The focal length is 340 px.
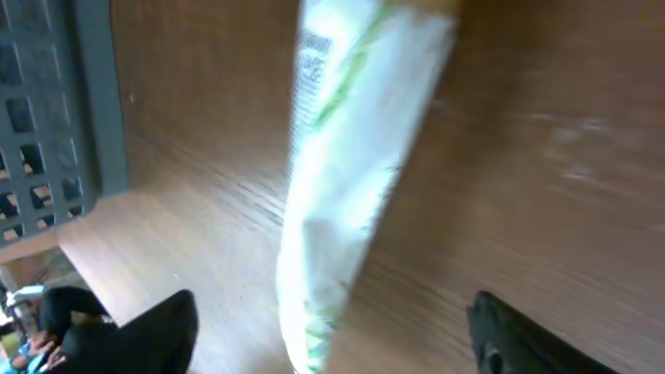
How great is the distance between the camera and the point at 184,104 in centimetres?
24.7

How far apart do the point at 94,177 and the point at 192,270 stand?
0.428 ft

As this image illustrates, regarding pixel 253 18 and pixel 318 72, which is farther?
pixel 253 18

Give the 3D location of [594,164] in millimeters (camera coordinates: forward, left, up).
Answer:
(106, -84, 7)

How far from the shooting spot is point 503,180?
4.89 inches

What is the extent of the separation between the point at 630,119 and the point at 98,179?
0.38 meters

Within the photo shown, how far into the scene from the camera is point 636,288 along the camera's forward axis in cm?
10.7

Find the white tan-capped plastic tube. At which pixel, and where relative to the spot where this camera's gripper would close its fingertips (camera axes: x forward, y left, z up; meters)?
(353,156), offset (0.025, -0.009, 0.045)

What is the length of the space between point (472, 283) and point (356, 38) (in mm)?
109

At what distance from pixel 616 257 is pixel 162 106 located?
291mm

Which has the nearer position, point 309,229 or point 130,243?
point 309,229

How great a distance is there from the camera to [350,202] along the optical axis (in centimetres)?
13.5

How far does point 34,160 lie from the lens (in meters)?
0.27

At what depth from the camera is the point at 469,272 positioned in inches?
5.57

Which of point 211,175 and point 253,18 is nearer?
point 253,18

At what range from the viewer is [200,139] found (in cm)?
24.6

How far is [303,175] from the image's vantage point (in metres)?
0.12

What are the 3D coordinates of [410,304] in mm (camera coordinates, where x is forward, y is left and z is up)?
(165, -40, -58)
